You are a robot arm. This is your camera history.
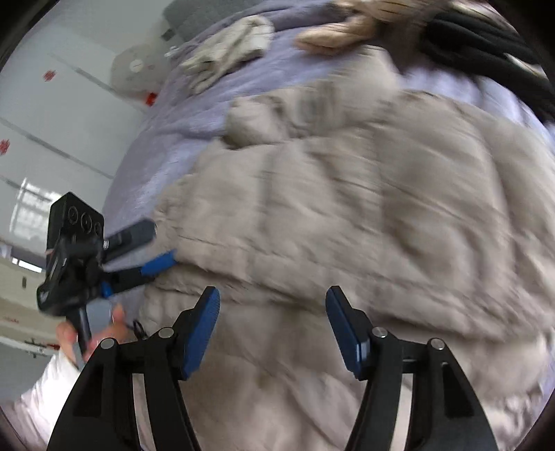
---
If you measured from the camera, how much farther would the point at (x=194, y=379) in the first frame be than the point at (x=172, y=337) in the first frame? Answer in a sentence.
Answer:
How much farther the point at (x=194, y=379) in the first frame is than the point at (x=172, y=337) in the first frame from the camera: 12 cm.
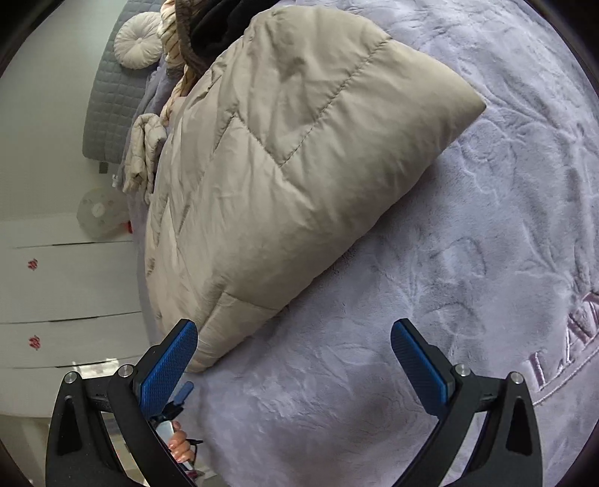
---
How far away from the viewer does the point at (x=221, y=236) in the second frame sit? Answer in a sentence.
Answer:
Seen from the camera, the point at (x=221, y=236) in the second frame lies at a depth of 13 cm.
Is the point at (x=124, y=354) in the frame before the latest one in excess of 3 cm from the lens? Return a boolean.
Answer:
True
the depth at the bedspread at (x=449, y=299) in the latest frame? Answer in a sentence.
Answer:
From where the picture was taken, the bedspread at (x=449, y=299) in the latest frame is about 10 cm away.
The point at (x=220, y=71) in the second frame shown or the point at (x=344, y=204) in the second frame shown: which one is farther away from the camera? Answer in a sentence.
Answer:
Of the point at (x=220, y=71) in the second frame shown and the point at (x=344, y=204) in the second frame shown, the one farther from the camera is the point at (x=220, y=71) in the second frame shown.
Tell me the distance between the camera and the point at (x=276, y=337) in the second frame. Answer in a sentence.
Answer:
The camera sees the point at (x=276, y=337) in the second frame at a depth of 22 cm.
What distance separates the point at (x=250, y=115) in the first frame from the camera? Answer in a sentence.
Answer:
Seen from the camera, the point at (x=250, y=115) in the first frame lies at a depth of 25 cm.
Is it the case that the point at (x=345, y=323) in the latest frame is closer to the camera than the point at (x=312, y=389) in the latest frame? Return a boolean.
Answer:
True
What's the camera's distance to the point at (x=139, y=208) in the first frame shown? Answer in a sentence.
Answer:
The depth of the point at (x=139, y=208) in the first frame shown is 51 cm.
